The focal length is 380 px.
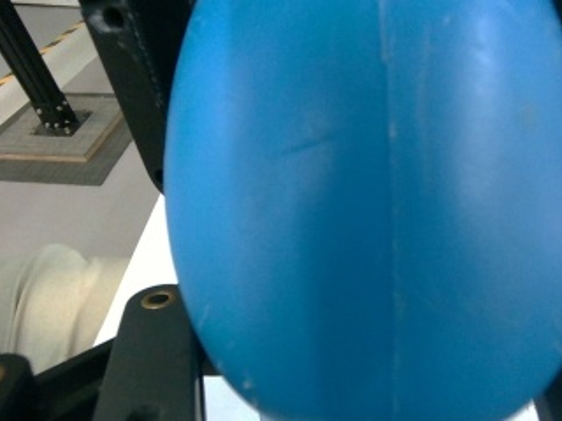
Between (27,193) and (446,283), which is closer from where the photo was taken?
(446,283)

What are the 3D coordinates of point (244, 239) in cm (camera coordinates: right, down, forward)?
(-0.5, 0.4, 5.4)

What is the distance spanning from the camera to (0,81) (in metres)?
1.779

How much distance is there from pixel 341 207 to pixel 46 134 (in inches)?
65.85

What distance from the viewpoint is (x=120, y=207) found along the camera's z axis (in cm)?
118.0

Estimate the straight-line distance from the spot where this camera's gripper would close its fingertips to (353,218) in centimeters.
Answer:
6.3

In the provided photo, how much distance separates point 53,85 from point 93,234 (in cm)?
61.8

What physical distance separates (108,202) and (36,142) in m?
0.462

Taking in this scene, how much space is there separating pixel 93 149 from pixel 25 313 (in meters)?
1.126

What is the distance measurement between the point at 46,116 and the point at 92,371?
1584 mm

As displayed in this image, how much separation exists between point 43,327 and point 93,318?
4.3 cm

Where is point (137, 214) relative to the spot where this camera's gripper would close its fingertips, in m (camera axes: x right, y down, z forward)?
(-0.434, 0.004, 1.042)

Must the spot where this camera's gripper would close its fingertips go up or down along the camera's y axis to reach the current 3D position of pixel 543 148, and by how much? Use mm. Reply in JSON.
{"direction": "up", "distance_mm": 17}

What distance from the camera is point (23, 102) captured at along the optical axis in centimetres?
166.3

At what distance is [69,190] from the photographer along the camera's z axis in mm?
1256

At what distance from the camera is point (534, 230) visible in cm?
4.9

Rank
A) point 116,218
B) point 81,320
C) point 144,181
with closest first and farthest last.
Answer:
point 81,320 < point 116,218 < point 144,181

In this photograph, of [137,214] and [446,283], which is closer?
[446,283]

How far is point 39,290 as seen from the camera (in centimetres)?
39.1

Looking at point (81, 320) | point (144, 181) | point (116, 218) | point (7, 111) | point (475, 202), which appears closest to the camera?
point (475, 202)

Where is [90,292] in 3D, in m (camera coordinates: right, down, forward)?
(-0.186, 0.080, 0.389)

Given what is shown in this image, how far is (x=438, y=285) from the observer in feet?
0.162

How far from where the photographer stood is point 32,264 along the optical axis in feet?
1.380

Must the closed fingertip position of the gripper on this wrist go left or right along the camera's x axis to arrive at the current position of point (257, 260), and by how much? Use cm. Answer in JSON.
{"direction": "left", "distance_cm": 2.2}

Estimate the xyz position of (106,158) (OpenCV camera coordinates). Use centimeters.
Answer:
(-59.4, -17.7, 135.5)

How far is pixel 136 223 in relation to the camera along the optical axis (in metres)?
1.128

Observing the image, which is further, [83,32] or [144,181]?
[83,32]
